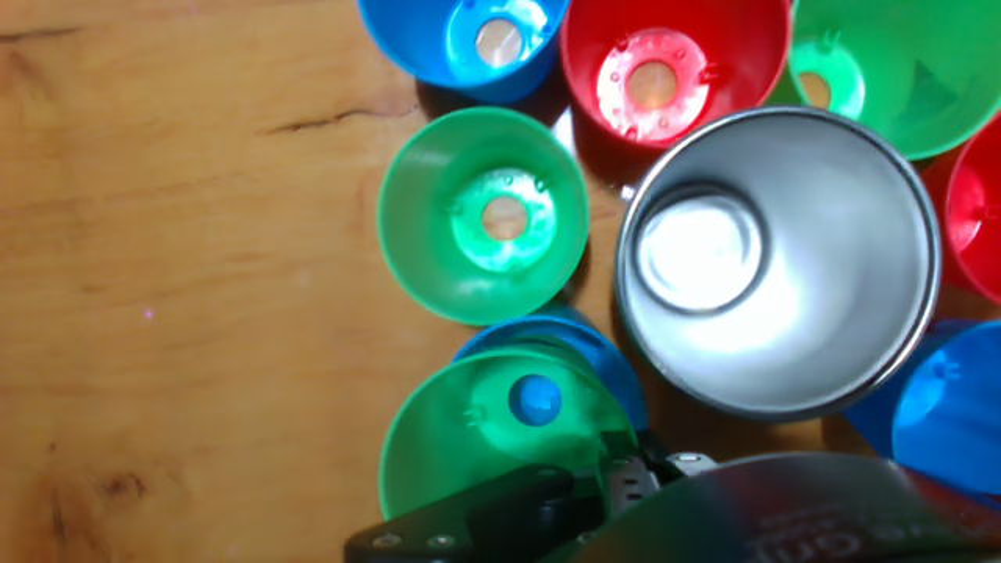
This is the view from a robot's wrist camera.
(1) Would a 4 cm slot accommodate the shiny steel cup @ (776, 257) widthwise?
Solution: No
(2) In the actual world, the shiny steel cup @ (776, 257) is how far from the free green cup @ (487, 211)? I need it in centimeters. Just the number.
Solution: 13.6
